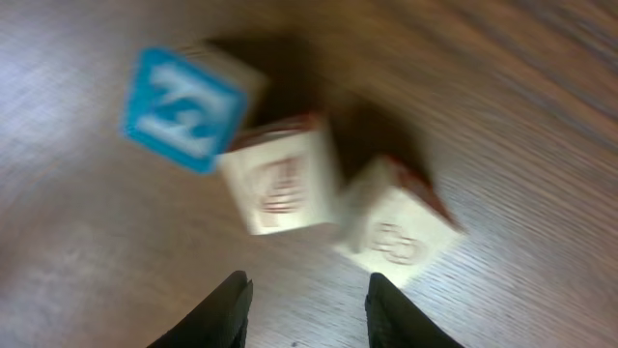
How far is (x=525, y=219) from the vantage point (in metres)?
0.13

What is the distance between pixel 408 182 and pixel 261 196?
0.05 m

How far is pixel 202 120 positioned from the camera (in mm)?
93

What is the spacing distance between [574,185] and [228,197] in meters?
0.14

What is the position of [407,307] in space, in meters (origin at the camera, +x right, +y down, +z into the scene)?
(0.023, 0.030, 0.070)

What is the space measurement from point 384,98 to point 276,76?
0.04 metres

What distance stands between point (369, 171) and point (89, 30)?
117 mm

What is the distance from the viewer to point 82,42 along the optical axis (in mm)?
117

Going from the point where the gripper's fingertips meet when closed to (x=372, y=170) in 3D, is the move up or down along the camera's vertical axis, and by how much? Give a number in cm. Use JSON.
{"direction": "up", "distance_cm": 3.6}

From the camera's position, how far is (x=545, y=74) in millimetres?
105

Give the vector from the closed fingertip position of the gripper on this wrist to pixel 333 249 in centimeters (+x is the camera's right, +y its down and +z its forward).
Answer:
(1.3, 0.0, 4.8)

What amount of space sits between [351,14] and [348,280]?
11.4 centimetres

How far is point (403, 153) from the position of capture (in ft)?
0.40

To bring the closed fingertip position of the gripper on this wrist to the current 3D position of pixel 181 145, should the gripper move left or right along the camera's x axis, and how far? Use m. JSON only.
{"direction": "left", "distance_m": 0.039}

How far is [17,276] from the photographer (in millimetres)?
173

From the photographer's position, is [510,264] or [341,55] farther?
[510,264]

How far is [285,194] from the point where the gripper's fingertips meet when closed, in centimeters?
2.9

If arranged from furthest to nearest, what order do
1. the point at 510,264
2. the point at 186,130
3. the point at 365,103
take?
the point at 510,264 > the point at 365,103 > the point at 186,130

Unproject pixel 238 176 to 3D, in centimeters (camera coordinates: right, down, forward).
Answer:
(-2.1, 0.1, 9.8)

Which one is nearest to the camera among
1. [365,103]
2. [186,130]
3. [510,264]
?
[186,130]

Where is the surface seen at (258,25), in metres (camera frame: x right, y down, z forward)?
(-0.017, -0.051, 0.108)

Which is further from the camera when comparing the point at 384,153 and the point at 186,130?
the point at 384,153

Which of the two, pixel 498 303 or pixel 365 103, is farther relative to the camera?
pixel 498 303

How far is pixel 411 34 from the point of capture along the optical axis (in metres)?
0.10

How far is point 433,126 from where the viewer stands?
116 millimetres

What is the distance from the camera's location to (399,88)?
0.366 feet

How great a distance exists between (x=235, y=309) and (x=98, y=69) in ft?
0.35
